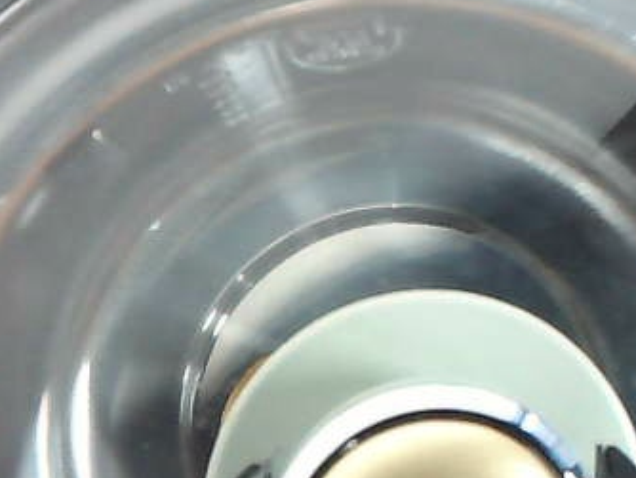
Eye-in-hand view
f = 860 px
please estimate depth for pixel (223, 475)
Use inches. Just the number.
5.1
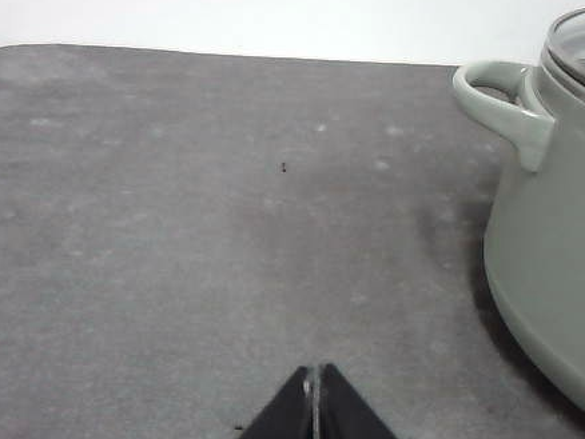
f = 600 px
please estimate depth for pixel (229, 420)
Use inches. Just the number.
10.2
